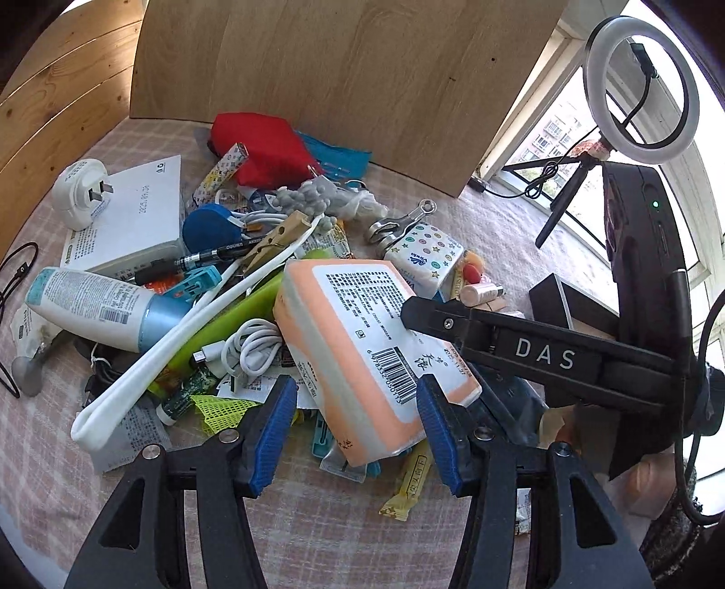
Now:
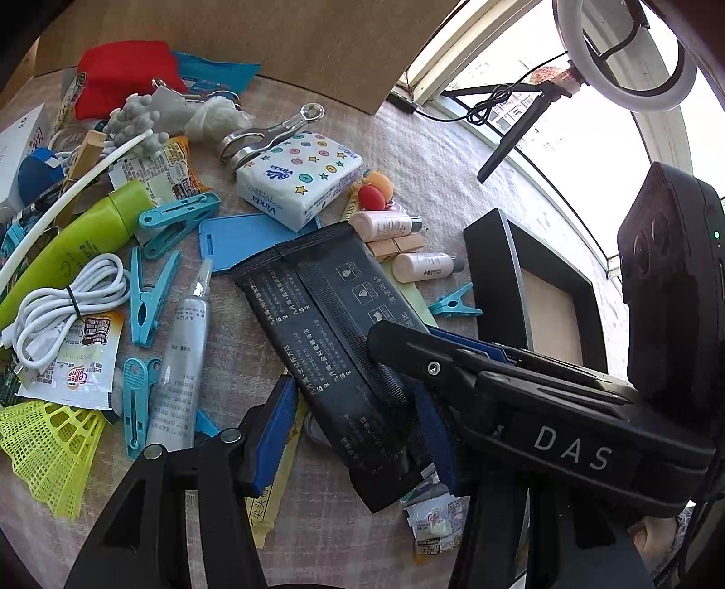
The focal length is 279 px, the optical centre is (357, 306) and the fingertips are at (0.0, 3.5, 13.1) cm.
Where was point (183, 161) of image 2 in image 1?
[345, 240]
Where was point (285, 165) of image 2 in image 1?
[420, 253]
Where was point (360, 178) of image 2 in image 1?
[462, 258]
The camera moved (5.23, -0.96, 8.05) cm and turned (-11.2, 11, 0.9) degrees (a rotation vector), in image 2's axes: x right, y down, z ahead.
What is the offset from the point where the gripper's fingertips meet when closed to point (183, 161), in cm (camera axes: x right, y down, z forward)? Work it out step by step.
In image 1: (345, 240)
Lens distortion: too large to triangulate
Depth ≈ 12.9 cm
Right of the camera ≈ -10.7 cm
Down from the camera ≈ -8.9 cm
Offset = (right, down, depth) - fingertips = (-10.7, -8.9, 12.9) - (0.0, 3.5, 13.1) = (-10.7, -12.4, -0.2) cm
If I closed now, would that point be between the fingertips? no
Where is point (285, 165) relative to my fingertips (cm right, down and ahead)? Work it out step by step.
In image 1: (420, 253)
Lens distortion: too large to triangulate
Depth ≈ 14.6 cm
Right of the camera ≈ -4.3 cm
Down from the camera ≈ -8.4 cm
Offset = (right, down, depth) - fingertips = (-4.3, -8.4, 14.6) - (0.0, 3.5, 13.1) = (-4.3, -11.9, 1.5) cm
If I closed now, would that point be between the fingertips? no
